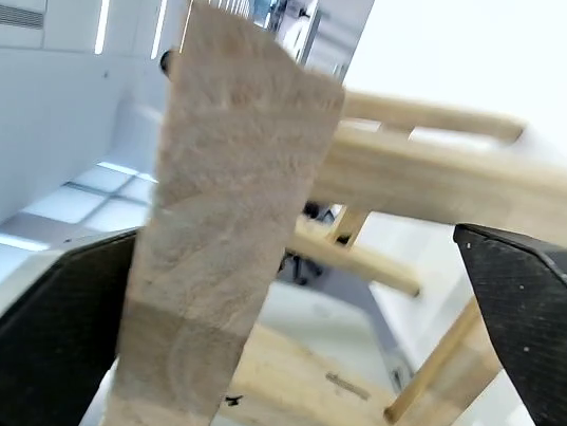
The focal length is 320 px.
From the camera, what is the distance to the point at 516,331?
0.219 feet

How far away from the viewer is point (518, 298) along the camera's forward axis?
0.067 m

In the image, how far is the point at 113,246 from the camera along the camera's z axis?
0.228ft

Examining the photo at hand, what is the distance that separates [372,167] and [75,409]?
90mm

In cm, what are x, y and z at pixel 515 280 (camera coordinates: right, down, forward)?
(5.1, 1.5, 6.8)

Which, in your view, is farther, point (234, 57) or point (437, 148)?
point (437, 148)

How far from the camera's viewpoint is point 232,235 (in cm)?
6.8

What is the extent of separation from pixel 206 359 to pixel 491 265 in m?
0.073

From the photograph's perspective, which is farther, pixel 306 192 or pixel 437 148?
pixel 437 148

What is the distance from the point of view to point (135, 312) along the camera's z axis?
0.071 m

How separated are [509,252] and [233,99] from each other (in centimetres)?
6.8

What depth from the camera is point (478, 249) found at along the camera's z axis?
0.272 ft

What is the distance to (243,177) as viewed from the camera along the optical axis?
2.58 inches

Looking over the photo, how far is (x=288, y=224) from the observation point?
0.070 m

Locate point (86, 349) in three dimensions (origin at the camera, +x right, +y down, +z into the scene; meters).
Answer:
(-0.039, 0.027, 0.066)

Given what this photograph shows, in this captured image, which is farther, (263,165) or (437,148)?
(437,148)

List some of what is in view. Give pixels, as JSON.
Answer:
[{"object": "crossbar", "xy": [430, 117]}]

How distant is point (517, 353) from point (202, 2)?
3.62 inches
